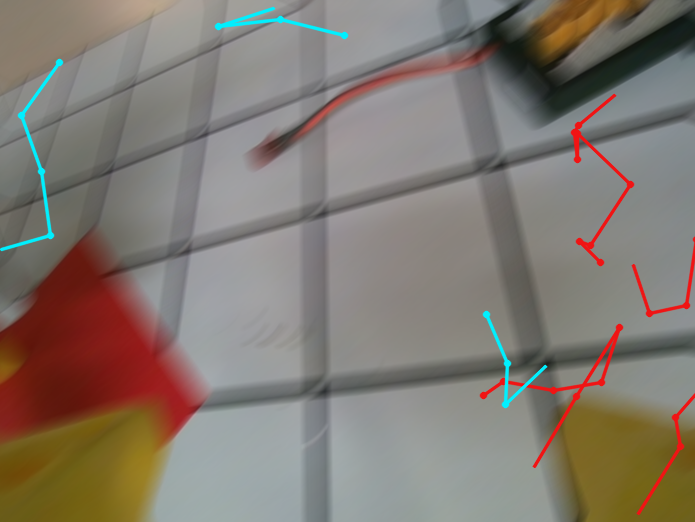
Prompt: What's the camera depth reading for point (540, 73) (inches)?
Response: That's 8.3 inches.

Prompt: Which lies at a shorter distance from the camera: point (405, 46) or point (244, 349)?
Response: Should be point (244, 349).

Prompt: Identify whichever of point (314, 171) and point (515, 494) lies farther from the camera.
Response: Farther: point (314, 171)

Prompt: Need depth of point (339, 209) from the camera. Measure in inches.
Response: It's roughly 9.7 inches from the lens.

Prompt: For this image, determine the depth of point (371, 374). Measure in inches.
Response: The camera is 7.9 inches from point (371, 374).

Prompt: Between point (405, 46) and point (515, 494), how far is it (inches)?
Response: approx 10.2 inches

